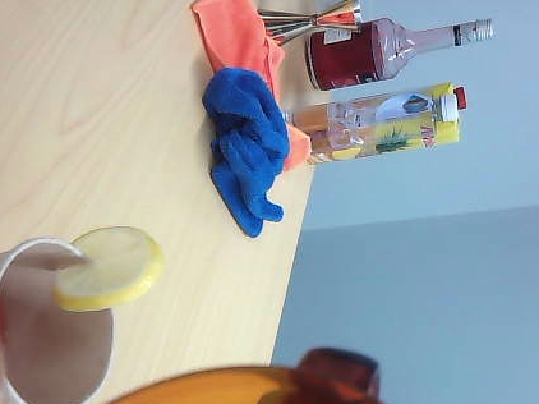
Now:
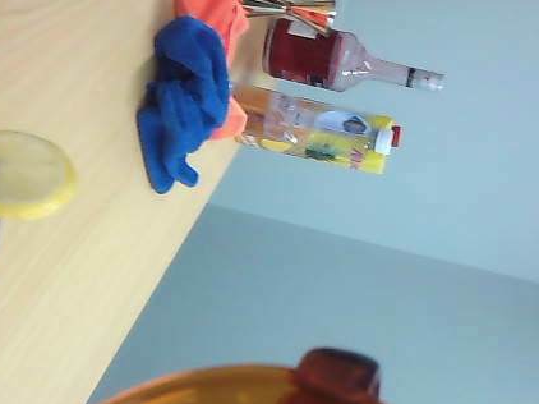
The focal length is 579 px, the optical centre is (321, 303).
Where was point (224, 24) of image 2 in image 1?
[260, 62]
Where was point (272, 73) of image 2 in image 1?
[323, 87]
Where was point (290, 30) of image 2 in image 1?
[325, 40]
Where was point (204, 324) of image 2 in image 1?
[340, 343]
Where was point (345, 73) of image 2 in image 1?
[391, 58]
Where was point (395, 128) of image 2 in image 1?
[457, 90]
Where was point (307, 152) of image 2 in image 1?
[378, 148]
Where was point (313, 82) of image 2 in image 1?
[364, 79]
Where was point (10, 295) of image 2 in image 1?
[153, 371]
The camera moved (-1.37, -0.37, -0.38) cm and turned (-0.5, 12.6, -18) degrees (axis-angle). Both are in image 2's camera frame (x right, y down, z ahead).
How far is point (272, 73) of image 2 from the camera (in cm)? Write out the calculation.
Same point in image 1: (323, 87)
Lens distortion: small
Corrected for the turn = (323, 87) rotated by (0.5, -12.6, 18) degrees = (265, 70)
Parallax in x = 265 − 272 = -7 px, too small to triangulate
Depth ≈ 93.9 cm
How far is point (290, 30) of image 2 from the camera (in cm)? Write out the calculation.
Same point in image 1: (325, 40)
Lens distortion: small
Corrected for the turn = (325, 40) rotated by (0.5, -12.6, 18) degrees = (282, 26)
Parallax in x = 282 − 290 = -8 px, too small to triangulate
Depth ≈ 91.4 cm
